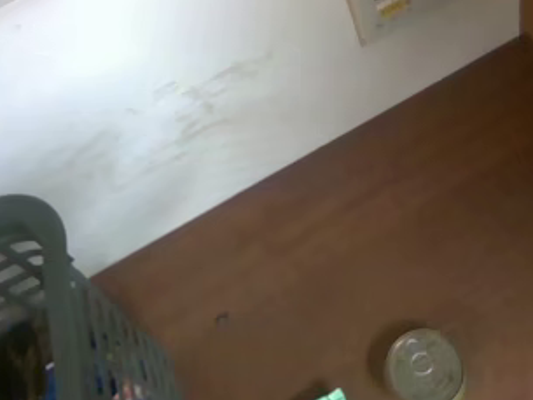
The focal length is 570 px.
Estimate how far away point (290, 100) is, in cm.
66.4
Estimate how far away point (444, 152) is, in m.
0.702
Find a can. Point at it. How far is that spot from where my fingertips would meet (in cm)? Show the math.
Where the fingertips would meet: pixel (336, 349), depth ≈ 9.5 cm
Can: pixel (425, 381), depth ≈ 52.9 cm
Forward = object depth - fingertip depth = 52.9 - 9.5 = 43.4 cm
Right of the fingertips ≈ 8.3 cm
Down from the fingertips ≈ 19.0 cm
Straight-line distance = √(forward² + right² + down²) = √(43.4² + 8.3² + 19.0²) = 48.1 cm
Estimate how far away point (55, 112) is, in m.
0.533
